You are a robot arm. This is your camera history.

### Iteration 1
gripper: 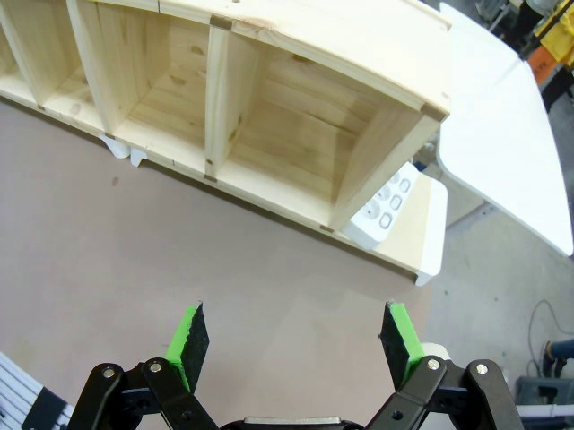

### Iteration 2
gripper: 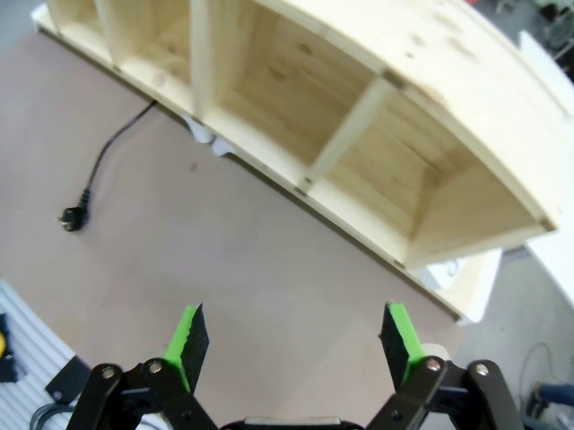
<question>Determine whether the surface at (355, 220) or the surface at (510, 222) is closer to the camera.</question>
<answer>The surface at (510, 222) is nearer.</answer>
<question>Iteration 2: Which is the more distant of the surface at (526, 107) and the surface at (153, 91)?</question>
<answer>That would be the surface at (153, 91).</answer>
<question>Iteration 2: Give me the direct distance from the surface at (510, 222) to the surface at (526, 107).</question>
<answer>roughly 123 millimetres</answer>
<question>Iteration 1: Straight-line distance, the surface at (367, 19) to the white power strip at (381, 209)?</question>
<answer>approx 291 millimetres</answer>
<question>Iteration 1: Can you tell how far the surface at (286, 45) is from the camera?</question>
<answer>Estimated at 236 millimetres.</answer>
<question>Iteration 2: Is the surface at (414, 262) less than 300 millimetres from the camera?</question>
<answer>No.</answer>
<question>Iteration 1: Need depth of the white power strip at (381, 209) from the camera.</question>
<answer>The white power strip at (381, 209) sits about 488 millimetres away.</answer>
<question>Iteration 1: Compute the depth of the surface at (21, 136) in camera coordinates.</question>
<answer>Close to 482 millimetres.</answer>
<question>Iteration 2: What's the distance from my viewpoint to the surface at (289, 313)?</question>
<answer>Its depth is about 490 millimetres.</answer>
